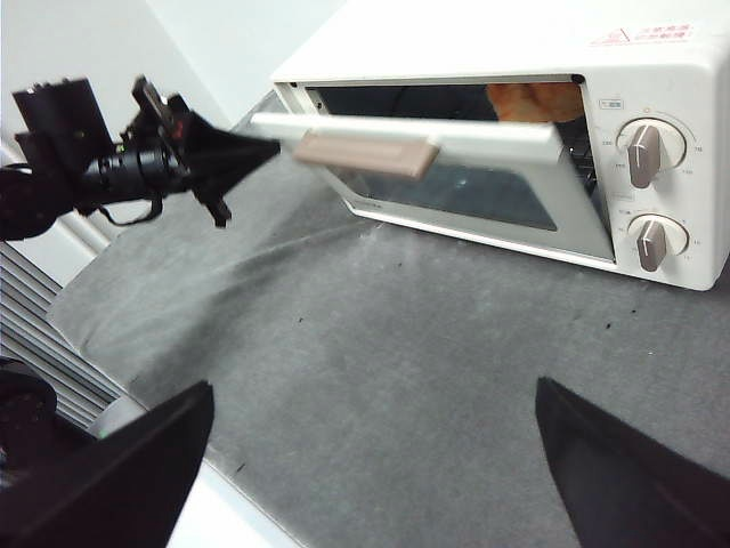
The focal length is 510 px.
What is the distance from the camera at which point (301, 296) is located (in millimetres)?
570

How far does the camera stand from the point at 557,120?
32.9 centimetres

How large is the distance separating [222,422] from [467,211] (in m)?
0.307

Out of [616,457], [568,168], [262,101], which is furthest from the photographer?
[262,101]

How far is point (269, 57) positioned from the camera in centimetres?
124.4

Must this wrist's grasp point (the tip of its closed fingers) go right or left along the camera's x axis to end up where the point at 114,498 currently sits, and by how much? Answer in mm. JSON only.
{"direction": "left", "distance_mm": 43}

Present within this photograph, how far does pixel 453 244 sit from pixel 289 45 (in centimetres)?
84.4

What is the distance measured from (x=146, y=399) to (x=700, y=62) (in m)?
0.570

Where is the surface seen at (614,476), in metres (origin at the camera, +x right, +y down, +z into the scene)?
(0.041, 0.035, 0.088)

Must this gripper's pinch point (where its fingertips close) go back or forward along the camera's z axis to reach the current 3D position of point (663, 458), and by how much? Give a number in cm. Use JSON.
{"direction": "back", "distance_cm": 4.0}

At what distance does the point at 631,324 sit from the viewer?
1.283 feet

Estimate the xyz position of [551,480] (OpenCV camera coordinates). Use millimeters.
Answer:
(118, 138, 344)

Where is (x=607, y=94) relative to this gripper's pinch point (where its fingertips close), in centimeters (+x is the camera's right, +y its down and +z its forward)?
(12.7, -12.7, 16.0)

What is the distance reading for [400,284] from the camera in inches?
20.41

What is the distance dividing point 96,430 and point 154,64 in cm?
116.0

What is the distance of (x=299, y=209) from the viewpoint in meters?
0.688

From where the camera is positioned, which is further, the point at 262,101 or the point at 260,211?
the point at 262,101

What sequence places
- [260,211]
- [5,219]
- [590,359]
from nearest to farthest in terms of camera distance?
[590,359] → [5,219] → [260,211]

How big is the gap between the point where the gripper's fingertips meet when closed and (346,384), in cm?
35.2

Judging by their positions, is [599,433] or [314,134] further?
[314,134]

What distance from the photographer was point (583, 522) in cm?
10.0

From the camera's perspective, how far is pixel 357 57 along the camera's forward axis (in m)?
0.410

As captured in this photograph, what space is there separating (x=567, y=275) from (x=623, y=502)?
1.248 feet

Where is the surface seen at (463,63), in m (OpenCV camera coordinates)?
(0.058, -0.136, 0.336)

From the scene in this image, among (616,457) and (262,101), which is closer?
(616,457)

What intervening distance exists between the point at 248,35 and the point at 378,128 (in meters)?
1.002

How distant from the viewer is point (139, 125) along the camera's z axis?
1.503 feet
